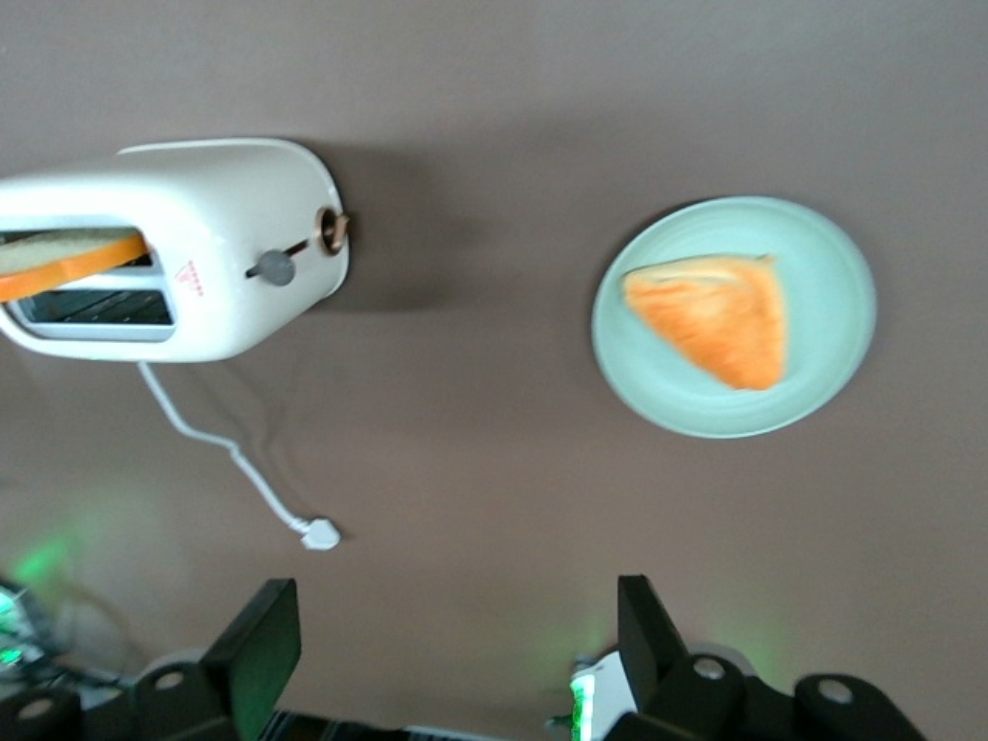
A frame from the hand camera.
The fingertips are 36.0cm off the table.
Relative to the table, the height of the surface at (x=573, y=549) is 0.0cm.
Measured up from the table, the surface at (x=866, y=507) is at 0.0cm.
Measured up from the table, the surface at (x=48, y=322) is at 15.1cm.
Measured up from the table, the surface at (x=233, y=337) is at 15.4cm.
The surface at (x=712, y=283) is 3.4cm above the table.
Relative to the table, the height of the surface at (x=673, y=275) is 2.3cm.
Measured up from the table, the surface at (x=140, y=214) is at 16.3cm.
